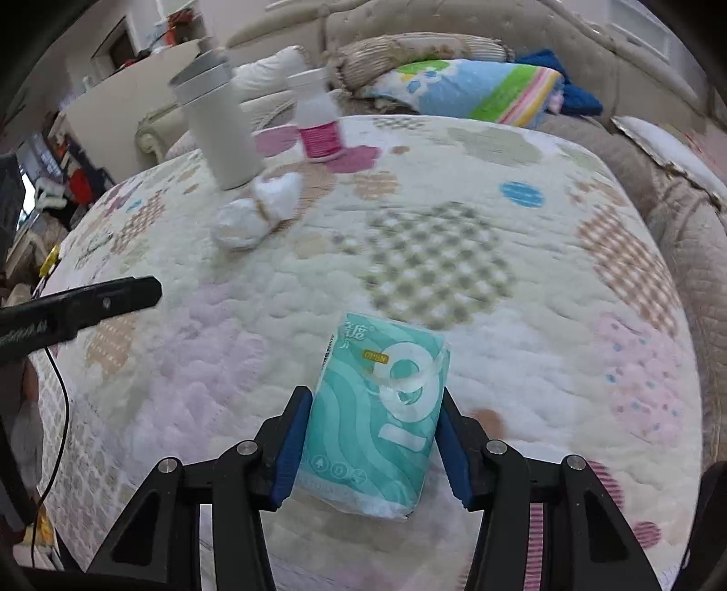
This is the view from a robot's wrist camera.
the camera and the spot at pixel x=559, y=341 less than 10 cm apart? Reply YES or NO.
NO
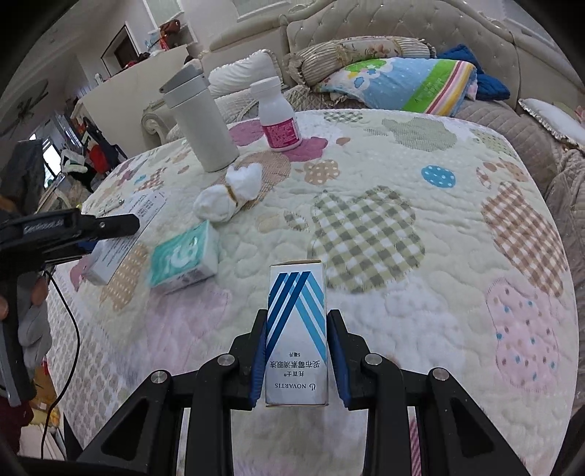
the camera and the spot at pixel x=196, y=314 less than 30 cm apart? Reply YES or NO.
YES
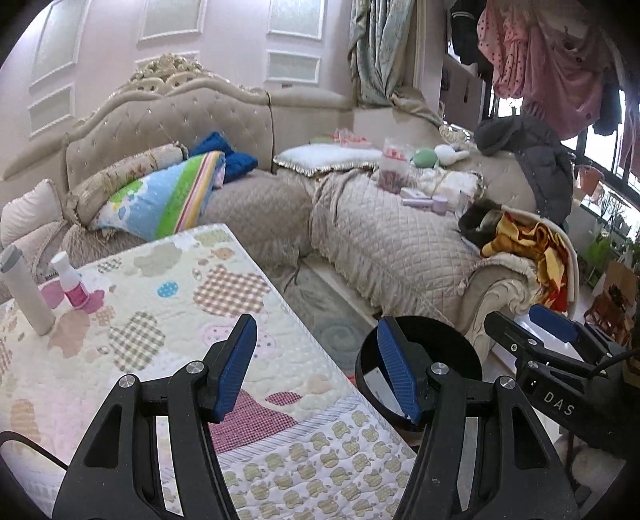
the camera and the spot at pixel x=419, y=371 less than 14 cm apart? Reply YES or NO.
YES
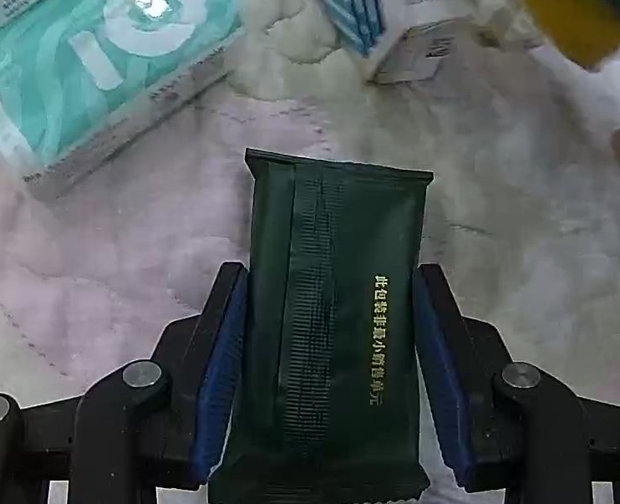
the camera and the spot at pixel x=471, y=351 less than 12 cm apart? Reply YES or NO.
YES
